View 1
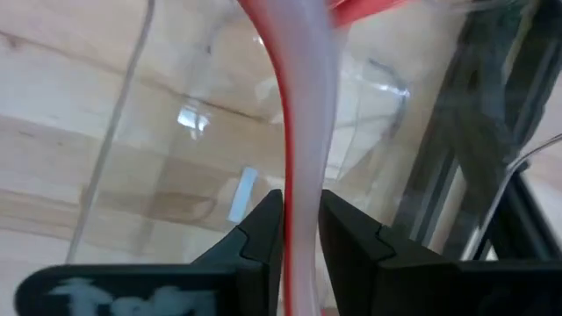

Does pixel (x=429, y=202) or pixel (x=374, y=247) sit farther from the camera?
Pixel (x=429, y=202)
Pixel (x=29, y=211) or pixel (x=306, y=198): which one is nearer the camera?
Pixel (x=306, y=198)
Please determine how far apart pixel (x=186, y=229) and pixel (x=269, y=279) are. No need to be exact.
15 cm
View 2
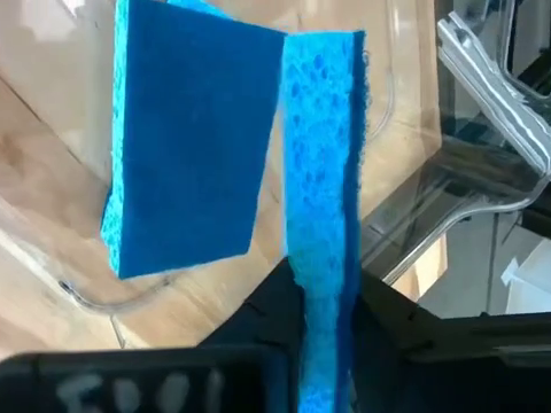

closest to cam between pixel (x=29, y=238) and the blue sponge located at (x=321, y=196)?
The blue sponge located at (x=321, y=196)
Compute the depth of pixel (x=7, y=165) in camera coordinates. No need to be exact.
15 cm
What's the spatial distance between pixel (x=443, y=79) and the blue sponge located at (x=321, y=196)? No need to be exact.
26 cm
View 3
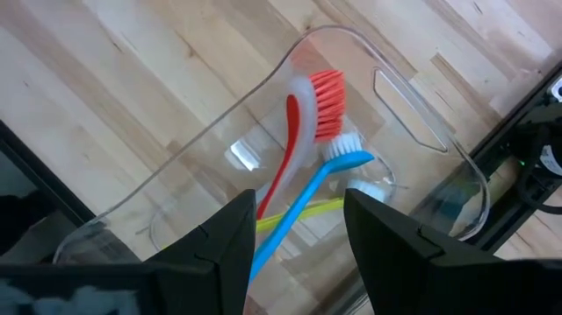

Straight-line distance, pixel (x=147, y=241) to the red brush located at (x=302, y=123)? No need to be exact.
20 cm
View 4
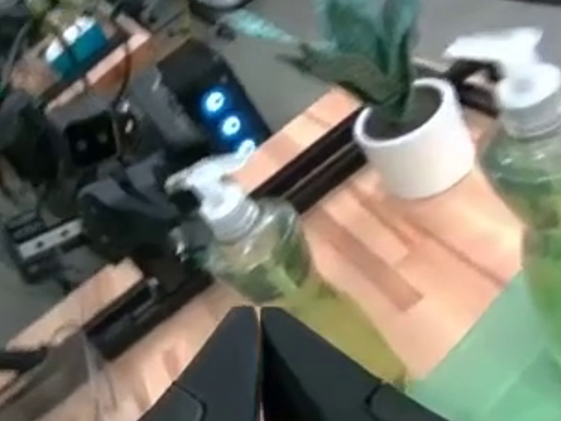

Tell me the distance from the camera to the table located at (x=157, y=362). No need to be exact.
62 cm
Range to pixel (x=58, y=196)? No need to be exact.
46 cm
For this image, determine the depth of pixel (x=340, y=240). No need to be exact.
62 cm
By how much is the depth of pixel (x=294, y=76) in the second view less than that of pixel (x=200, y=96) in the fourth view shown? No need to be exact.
211 cm
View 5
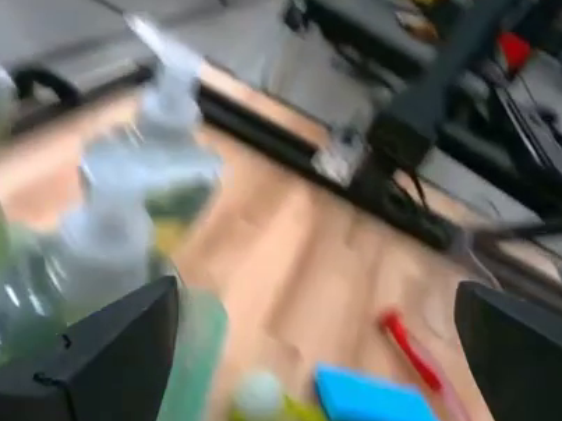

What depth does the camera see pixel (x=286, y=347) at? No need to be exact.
42 cm
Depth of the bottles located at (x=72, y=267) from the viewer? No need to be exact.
21 cm
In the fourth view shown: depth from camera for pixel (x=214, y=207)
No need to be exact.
34 cm
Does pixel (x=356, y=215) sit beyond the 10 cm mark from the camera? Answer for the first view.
No
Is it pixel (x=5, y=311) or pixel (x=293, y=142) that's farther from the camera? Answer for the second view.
Pixel (x=5, y=311)
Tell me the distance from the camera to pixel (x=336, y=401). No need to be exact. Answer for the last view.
36 cm
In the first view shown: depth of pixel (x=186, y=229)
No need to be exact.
20 cm
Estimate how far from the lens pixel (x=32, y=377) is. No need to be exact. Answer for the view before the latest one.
65 cm
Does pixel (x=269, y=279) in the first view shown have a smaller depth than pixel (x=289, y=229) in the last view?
Yes
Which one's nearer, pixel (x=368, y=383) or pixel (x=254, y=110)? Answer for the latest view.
Pixel (x=368, y=383)
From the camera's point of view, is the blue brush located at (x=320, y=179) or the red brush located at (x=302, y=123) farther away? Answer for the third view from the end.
The blue brush
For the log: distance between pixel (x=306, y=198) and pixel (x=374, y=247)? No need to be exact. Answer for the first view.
3 cm
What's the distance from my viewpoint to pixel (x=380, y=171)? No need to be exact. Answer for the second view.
29 cm
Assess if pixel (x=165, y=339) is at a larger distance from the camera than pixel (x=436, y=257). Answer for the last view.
No
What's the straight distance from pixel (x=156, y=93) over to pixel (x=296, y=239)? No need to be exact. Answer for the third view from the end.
20 cm
